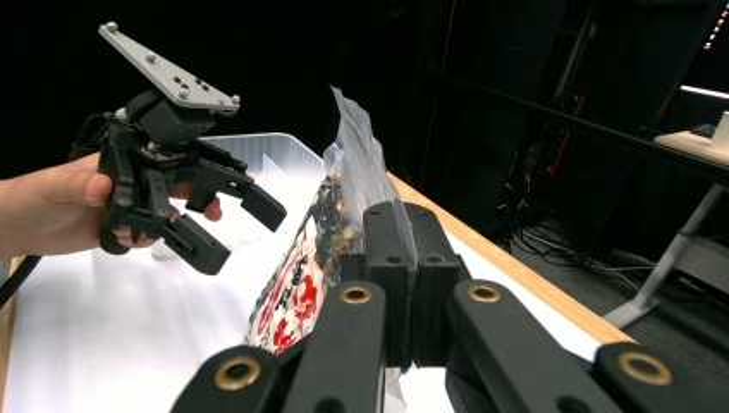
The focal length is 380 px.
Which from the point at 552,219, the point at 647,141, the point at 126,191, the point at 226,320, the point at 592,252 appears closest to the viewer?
the point at 126,191

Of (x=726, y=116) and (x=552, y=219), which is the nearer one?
(x=726, y=116)

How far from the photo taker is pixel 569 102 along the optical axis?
1842mm

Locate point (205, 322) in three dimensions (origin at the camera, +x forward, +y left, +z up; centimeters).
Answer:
(35.7, 15.2, -11.2)

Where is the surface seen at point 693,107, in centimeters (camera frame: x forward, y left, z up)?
(138.6, -123.2, 36.8)

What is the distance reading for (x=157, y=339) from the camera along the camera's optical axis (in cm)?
33.4

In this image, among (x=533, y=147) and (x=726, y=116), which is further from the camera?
(x=533, y=147)

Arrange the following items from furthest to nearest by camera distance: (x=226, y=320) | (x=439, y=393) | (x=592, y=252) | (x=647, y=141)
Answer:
(x=592, y=252) → (x=647, y=141) → (x=226, y=320) → (x=439, y=393)

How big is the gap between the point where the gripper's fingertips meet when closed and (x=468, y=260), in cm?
42.9

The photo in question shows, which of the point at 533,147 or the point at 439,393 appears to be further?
the point at 533,147

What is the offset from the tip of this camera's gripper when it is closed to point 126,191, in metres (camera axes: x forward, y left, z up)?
(0.121, 0.158, 0.016)

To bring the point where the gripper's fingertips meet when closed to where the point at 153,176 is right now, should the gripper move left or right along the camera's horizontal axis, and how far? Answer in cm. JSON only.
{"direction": "left", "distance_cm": 15.2}

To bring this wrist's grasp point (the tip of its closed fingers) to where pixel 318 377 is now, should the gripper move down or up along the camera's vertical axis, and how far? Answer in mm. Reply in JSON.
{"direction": "down", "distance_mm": 17}

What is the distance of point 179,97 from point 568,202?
78.89 inches

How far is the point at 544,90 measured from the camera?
176.1 centimetres

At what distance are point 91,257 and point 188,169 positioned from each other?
22.5 cm

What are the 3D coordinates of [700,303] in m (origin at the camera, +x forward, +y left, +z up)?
(1.678, -1.523, -0.441)

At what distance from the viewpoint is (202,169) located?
0.964 feet

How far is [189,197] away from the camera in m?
0.32

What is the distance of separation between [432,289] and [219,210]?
0.937 ft

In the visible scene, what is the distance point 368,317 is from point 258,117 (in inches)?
51.43

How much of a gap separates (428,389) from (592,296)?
1619mm

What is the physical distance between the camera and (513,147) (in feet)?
5.33

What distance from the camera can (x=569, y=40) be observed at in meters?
1.70

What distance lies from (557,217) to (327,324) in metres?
2.17

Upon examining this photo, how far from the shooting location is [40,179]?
25.1 cm

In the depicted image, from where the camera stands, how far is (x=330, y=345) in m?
0.06
